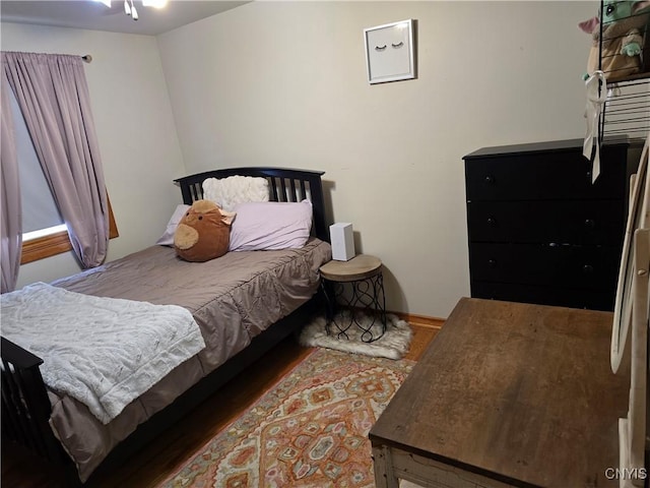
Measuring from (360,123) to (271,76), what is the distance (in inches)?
29.9

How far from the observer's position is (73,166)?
2.89 m

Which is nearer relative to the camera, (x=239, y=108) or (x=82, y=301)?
(x=82, y=301)

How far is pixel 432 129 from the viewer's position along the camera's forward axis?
2.49 metres

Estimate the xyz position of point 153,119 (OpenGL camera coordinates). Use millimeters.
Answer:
(-1399, 1017, -3434)

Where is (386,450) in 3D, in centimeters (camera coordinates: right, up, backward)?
(13, -44, -89)

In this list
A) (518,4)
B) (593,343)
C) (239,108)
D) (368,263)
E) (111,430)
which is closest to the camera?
(593,343)

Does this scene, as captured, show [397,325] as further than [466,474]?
Yes

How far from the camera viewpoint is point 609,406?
846 millimetres

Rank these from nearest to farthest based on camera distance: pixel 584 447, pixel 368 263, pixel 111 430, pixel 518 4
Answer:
pixel 584 447
pixel 111 430
pixel 518 4
pixel 368 263

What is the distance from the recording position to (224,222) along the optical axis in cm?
282

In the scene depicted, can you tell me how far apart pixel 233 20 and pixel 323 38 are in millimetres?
759

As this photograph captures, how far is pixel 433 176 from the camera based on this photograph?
256 cm

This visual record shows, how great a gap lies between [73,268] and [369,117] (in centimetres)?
233

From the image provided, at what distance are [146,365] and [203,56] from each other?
2436 millimetres

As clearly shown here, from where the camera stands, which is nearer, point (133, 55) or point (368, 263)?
point (368, 263)

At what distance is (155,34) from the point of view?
3.34 m

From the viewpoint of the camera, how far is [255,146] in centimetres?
322

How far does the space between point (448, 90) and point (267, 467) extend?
213 cm

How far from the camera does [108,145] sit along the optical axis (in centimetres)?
315

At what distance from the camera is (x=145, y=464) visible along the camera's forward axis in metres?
1.91

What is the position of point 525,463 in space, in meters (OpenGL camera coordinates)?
(0.36, -0.40, -0.76)

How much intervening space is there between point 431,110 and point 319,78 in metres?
0.79
